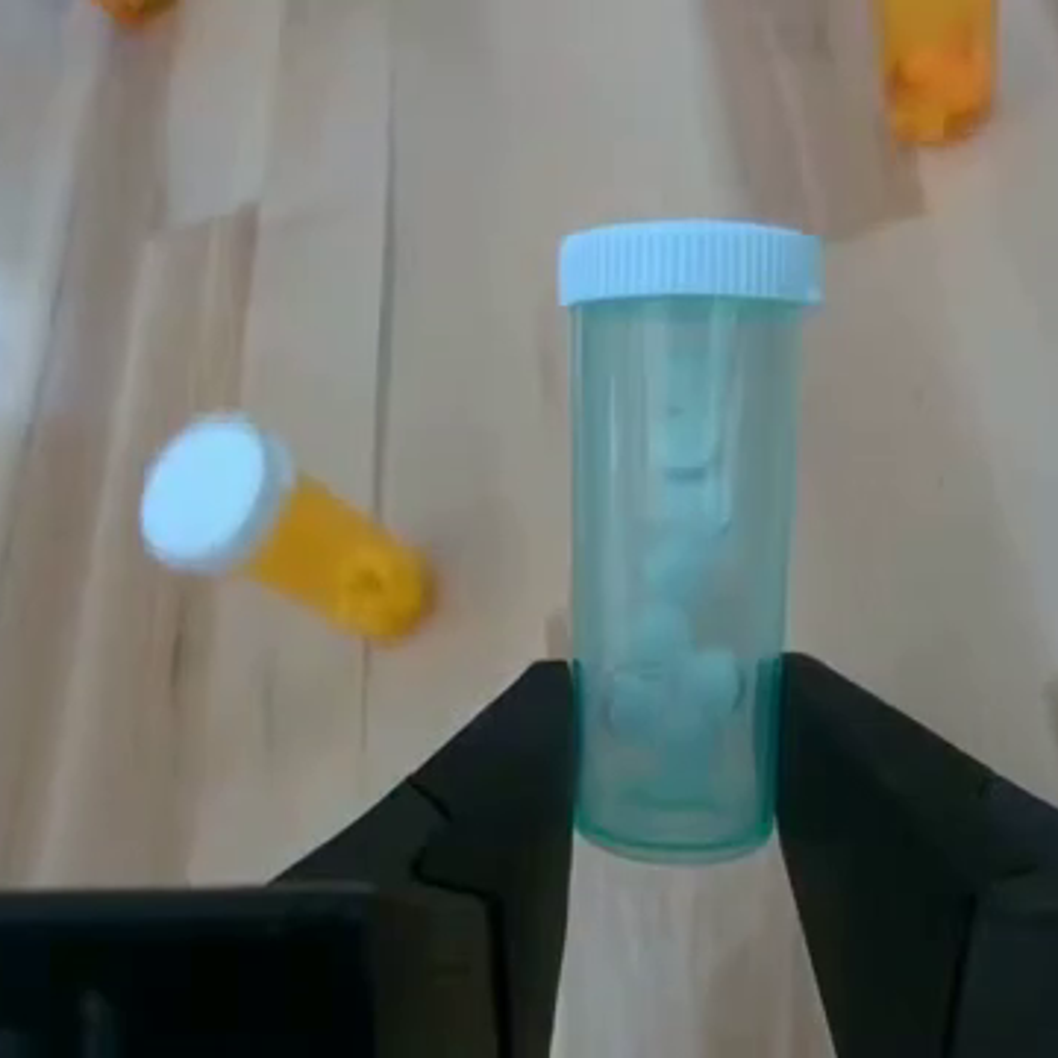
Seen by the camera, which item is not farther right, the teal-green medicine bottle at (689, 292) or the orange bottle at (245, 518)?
the orange bottle
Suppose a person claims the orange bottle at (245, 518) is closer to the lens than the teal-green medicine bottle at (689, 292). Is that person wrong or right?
wrong
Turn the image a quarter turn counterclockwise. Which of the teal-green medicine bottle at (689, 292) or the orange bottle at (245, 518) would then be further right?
the orange bottle
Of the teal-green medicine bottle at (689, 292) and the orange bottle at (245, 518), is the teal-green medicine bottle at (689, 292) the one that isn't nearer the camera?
no
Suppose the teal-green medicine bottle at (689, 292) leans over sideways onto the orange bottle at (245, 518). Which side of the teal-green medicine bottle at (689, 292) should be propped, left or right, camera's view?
left
